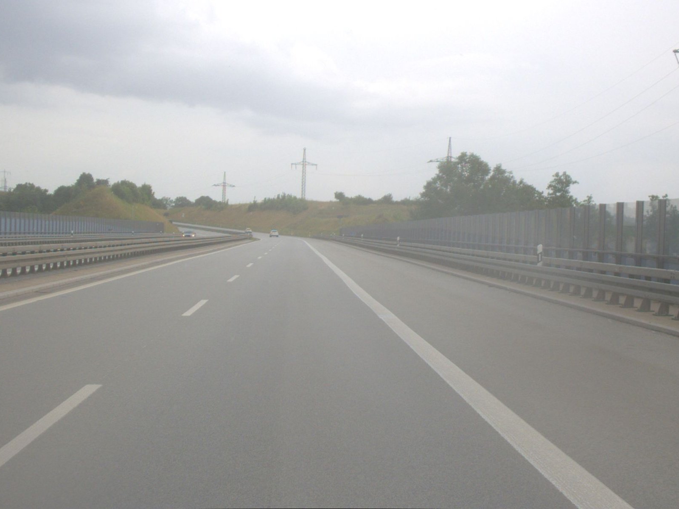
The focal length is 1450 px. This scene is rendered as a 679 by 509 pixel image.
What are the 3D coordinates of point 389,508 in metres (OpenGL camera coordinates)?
(0.28, -1.40, -8.10)

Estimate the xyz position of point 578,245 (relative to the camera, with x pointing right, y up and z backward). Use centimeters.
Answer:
(691, 26, -4210)

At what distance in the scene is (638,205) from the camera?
34.8 m

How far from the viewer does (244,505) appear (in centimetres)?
808

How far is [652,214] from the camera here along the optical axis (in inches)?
1288

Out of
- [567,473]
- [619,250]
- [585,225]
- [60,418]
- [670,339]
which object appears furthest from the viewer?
[585,225]

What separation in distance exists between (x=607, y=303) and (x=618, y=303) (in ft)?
0.72

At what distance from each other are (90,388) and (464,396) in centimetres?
357

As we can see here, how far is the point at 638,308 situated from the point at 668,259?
152 inches

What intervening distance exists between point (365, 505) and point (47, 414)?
4540mm

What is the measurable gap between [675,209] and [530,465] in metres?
22.1

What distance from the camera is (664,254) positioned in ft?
102

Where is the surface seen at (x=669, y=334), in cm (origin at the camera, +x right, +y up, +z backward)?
(501, -120, -2218)

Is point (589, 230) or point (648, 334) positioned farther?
point (589, 230)

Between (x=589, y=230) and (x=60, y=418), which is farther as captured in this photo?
(x=589, y=230)

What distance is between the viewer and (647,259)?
32.8 m

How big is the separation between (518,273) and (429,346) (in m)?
25.6

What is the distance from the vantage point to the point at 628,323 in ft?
81.0

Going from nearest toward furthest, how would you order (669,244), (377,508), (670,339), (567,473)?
(377,508), (567,473), (670,339), (669,244)

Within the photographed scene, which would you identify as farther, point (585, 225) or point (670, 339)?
point (585, 225)

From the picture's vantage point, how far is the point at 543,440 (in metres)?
10.8

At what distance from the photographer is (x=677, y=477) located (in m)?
9.18

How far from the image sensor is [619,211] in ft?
121
